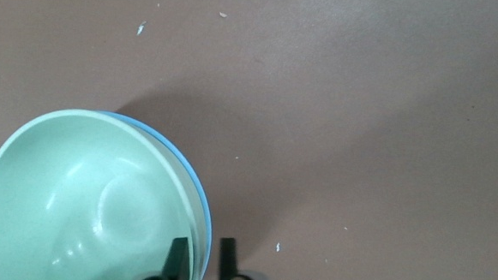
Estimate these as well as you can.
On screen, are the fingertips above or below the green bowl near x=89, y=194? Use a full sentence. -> The fingertips appear below the green bowl near x=89, y=194 in the photo.
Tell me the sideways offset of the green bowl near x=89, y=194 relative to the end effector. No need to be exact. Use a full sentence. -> The sideways correction needed to align the end effector with the green bowl near x=89, y=194 is 3 inches to the left.
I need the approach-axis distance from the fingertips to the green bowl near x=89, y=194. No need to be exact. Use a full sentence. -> Ignoring sideways offset, the green bowl near x=89, y=194 is ahead of the fingertips along the tool axis by 2 inches.
